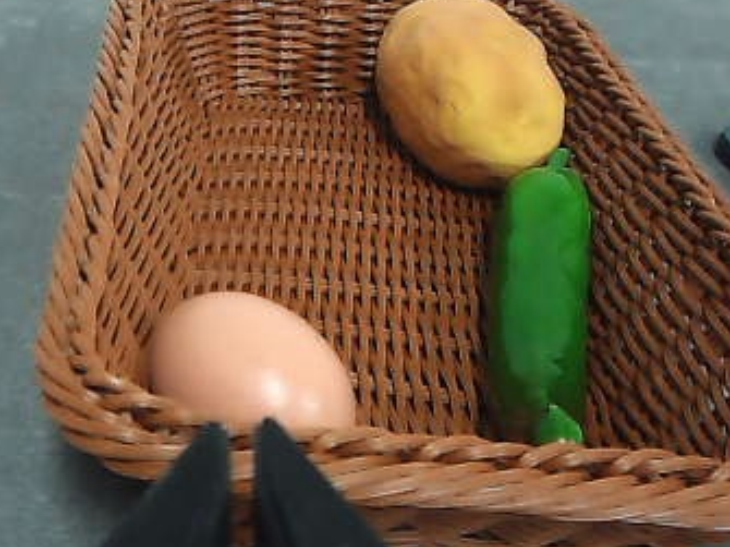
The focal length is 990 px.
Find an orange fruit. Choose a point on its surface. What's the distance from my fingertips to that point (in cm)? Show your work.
Where the fingertips would meet: pixel (250, 450), depth ~ 12.3 cm
Orange fruit: pixel (469, 90), depth ~ 35.7 cm
Ahead = object depth - fingertip depth = 35.7 - 12.3 = 23.4 cm
Right of the fingertips ~ 8.1 cm
Down from the fingertips ~ -7.4 cm
Straight-line distance = sqrt(ahead**2 + right**2 + down**2) = sqrt(23.4**2 + 8.1**2 + (-7.4)**2) = 25.8 cm
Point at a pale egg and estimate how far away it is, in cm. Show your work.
Location: (253, 365)
Edge pixels: (150, 357), (342, 364)
Size in pixels = sqrt((342 - 150)**2 + (364 - 357)**2) = 192 px
Real size ~ 4.8 cm
Distance from the camera = focal length * real size / size in pixels = 990 * 4.8 / 192 = 24.8 cm
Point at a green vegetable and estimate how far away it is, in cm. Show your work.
Location: (541, 288)
Edge pixels: (486, 295), (589, 297)
Size in pixels = sqrt((589 - 486)**2 + (297 - 295)**2) = 103 px
Real size ~ 3.0 cm
Distance from the camera = focal length * real size / size in pixels = 990 * 3.0 / 103 = 28.8 cm
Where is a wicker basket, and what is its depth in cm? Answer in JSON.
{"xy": [160, 103], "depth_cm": 35.1}
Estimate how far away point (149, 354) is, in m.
0.253
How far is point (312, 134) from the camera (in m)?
0.412
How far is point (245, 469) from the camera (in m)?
0.190
